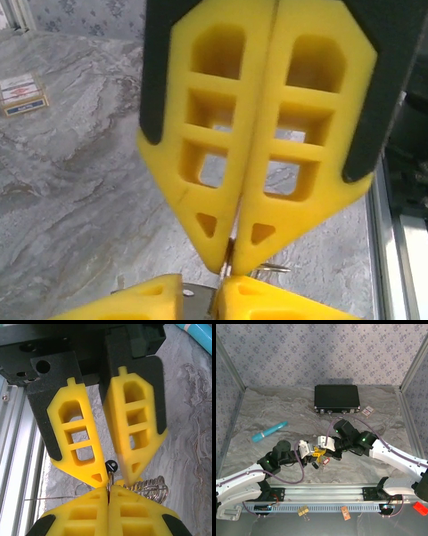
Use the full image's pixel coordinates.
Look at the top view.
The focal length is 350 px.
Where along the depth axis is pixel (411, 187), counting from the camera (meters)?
approx. 0.359 m
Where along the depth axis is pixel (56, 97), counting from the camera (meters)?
approx. 0.500 m
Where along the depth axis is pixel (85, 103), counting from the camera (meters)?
approx. 0.488 m
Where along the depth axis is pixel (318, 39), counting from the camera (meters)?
approx. 0.068 m
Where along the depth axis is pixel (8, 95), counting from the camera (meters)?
approx. 0.469 m
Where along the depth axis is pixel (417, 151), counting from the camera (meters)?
approx. 0.375 m
